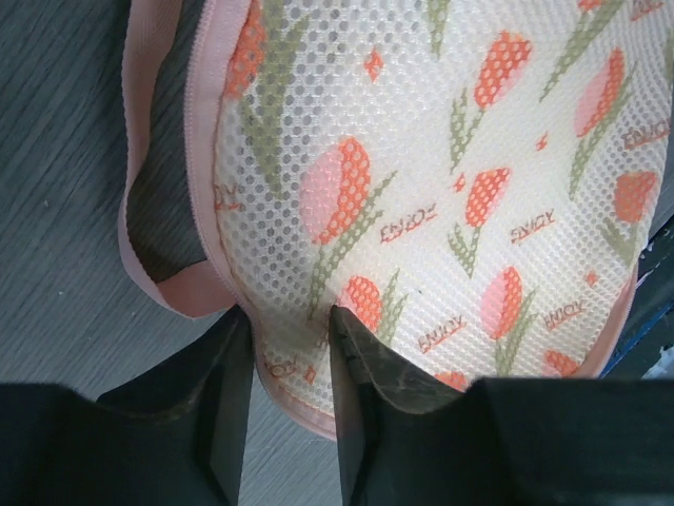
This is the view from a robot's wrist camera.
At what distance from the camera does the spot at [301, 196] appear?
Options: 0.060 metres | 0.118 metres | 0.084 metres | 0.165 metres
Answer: 0.118 metres
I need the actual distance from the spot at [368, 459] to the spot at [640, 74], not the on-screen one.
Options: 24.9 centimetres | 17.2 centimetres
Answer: 17.2 centimetres
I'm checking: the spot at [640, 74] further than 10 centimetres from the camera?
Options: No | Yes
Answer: Yes
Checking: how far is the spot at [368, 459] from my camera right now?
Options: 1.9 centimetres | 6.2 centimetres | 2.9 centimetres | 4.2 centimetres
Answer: 6.2 centimetres
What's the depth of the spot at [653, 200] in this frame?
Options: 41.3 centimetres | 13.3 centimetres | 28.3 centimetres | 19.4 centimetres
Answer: 19.4 centimetres
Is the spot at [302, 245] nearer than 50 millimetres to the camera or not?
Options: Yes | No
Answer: No
